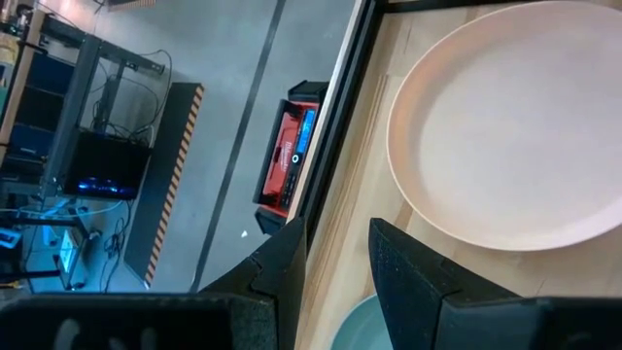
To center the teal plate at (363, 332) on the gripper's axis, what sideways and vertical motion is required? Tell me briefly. Move the gripper 3.6 centimeters right and 17.6 centimeters down.
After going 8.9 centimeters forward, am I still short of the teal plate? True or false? true
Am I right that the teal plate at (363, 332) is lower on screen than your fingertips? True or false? True.
